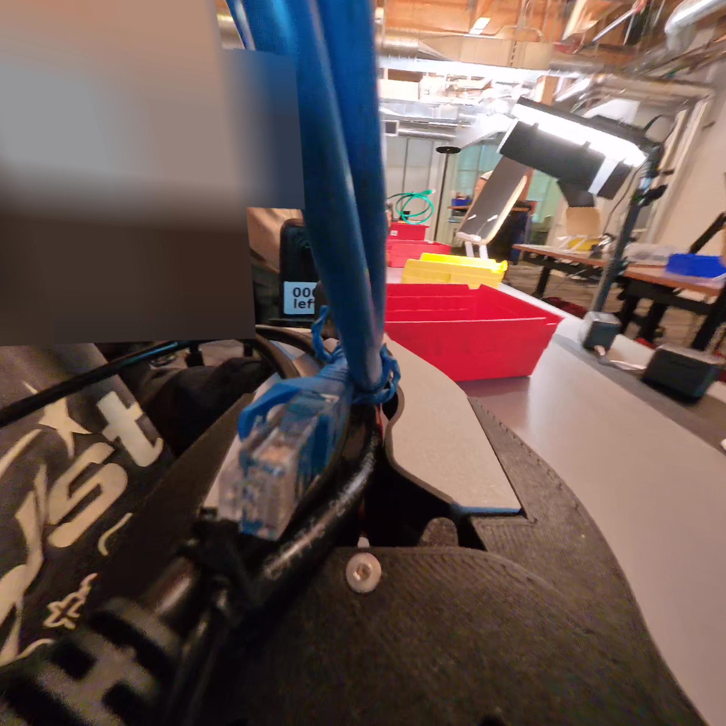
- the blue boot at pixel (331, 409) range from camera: 71 millimetres.
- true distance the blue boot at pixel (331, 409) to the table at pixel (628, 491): 361 millimetres.
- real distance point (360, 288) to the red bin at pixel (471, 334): 377 millimetres.
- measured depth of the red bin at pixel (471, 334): 409 millimetres.
